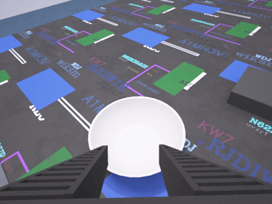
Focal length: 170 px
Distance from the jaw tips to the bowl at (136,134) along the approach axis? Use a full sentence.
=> The forward distance from the fingertips along the approach axis to the bowl at (136,134) is 119 millimeters.
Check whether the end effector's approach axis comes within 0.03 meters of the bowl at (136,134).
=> yes
